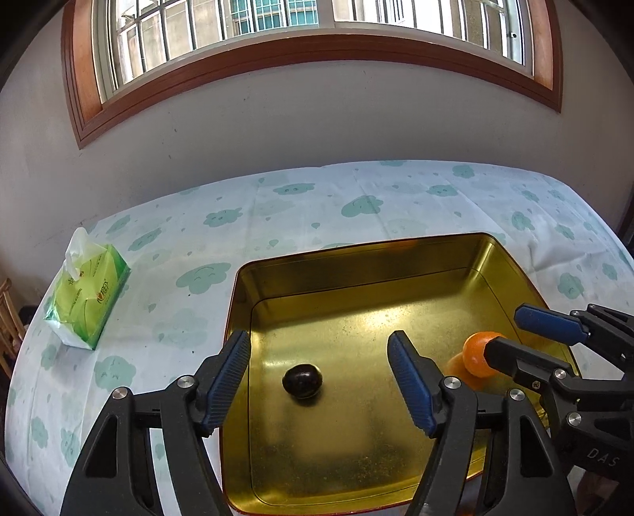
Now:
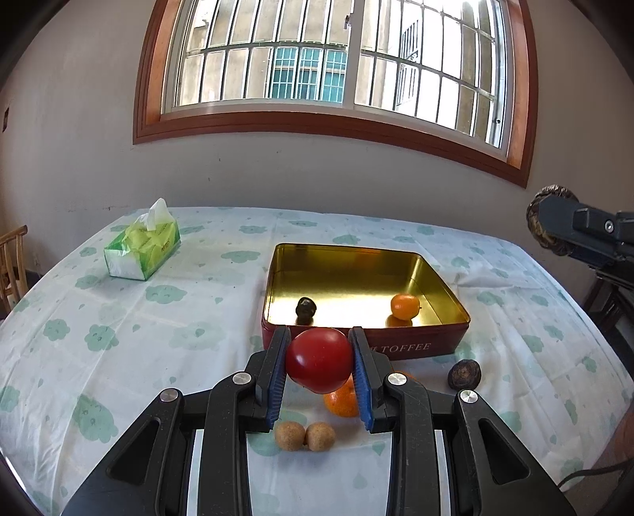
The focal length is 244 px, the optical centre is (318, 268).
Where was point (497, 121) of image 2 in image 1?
[513, 35]
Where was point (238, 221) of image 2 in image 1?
[204, 208]
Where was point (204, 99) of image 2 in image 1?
[148, 68]
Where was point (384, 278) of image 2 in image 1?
[434, 278]
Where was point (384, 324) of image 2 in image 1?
hidden
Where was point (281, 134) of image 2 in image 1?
[244, 76]
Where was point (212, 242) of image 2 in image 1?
[167, 256]
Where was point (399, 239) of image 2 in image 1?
[436, 190]
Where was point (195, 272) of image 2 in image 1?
[143, 324]
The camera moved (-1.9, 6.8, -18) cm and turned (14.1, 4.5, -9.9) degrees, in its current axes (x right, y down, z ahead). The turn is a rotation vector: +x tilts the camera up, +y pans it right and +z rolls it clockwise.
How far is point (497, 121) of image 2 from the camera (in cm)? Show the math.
In image 1: (513, 35)
Lens distortion: too large to triangulate
Depth by eye ≈ 73.7 cm
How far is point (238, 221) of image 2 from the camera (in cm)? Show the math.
In image 1: (204, 208)
Lens distortion: too large to triangulate
Depth by eye ≈ 55.4 cm
